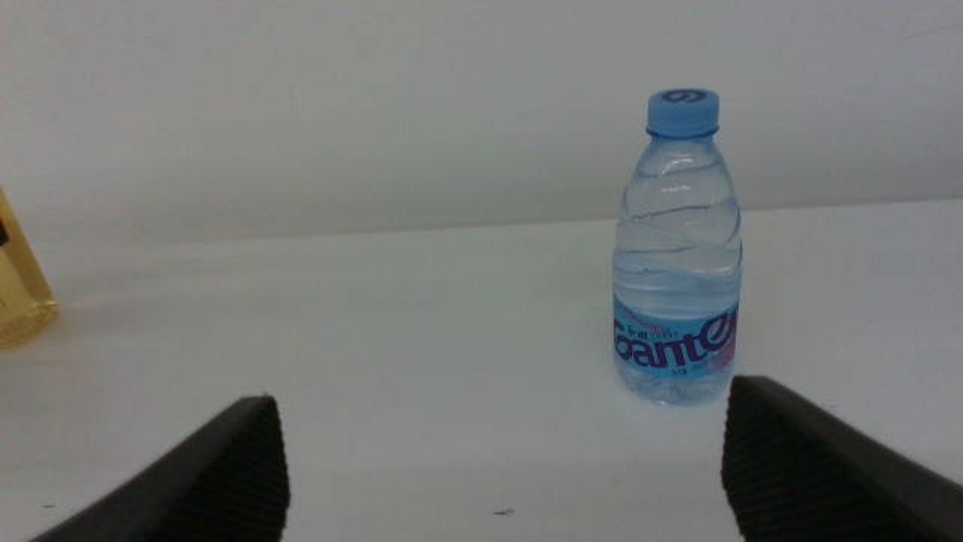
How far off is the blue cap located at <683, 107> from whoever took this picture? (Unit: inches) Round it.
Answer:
12
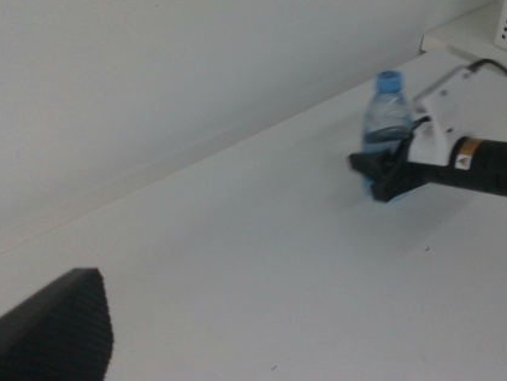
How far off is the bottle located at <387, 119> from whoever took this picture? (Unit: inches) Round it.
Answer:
25
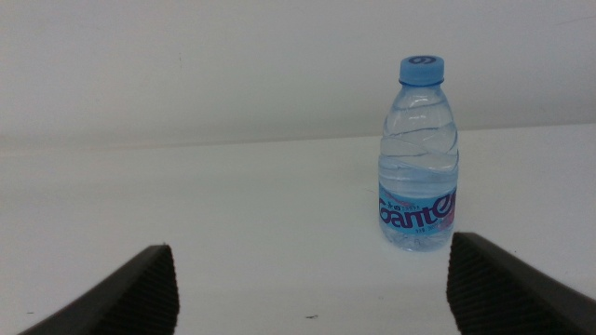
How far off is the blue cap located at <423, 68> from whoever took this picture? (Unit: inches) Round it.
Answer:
12
